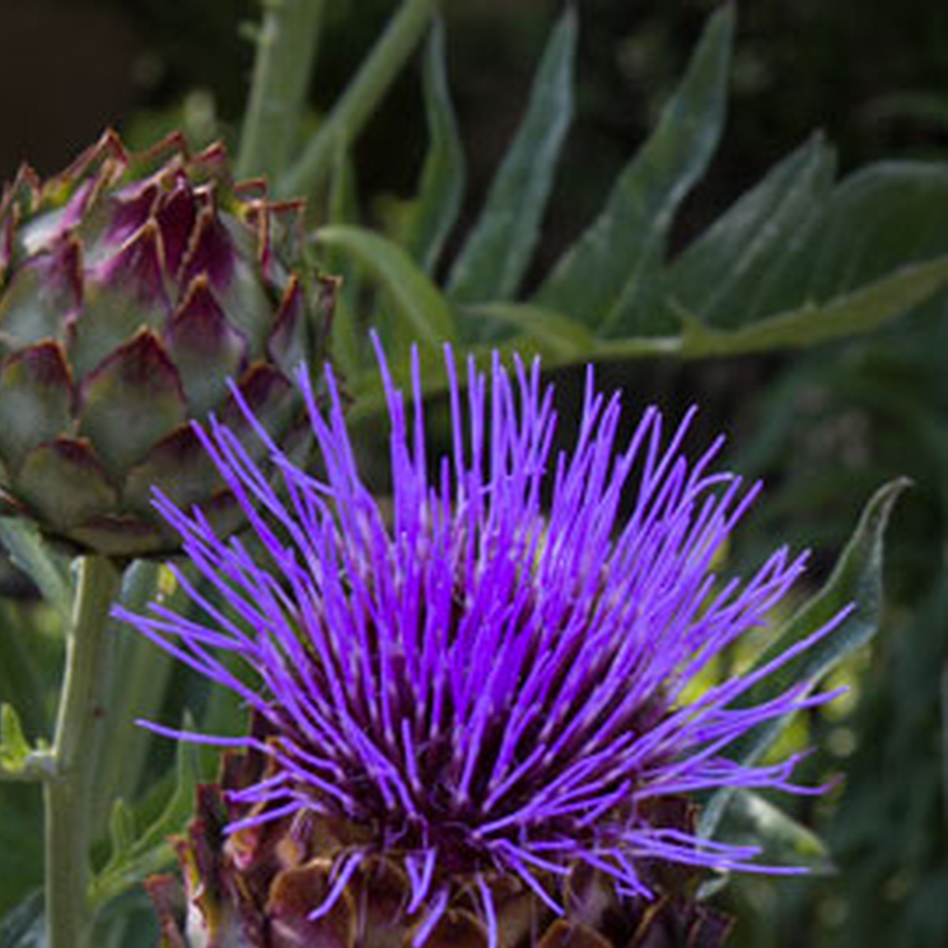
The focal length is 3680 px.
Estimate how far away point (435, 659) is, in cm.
59.2
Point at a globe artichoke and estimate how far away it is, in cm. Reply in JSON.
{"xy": [456, 795], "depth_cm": 58.6}
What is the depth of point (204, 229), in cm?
59.7
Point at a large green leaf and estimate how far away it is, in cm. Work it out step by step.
Location: (806, 624)
Edges: (701, 834), (907, 484)
Span in the image = √((907 − 701)² + (834 − 484)²) = 406 px
Real span ≈ 7.1 cm
Depth = focal length × real span ÷ span in the image = 3680 × 7.1 ÷ 406 = 64.4 cm
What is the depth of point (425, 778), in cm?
59.2
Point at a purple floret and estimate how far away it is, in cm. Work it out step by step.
Location: (484, 634)
Edges: (176, 571), (813, 704)
Span in the image = √((813 − 176)² + (704 − 571)²) = 651 px
Real span ≈ 10.6 cm
Depth = focal length × real span ÷ span in the image = 3680 × 10.6 ÷ 651 = 59.9 cm
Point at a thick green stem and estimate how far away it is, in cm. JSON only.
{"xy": [68, 921], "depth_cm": 62.5}
